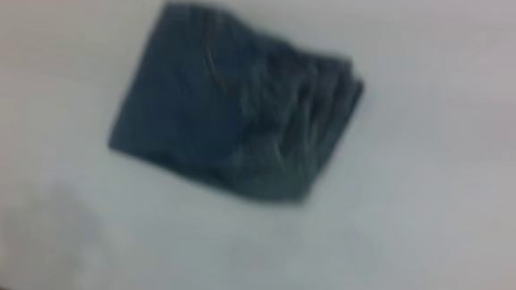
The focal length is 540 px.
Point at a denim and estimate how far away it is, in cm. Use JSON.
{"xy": [241, 112], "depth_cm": 61.9}
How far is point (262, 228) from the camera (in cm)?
60.5
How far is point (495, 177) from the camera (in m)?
0.558
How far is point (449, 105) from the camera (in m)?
0.599
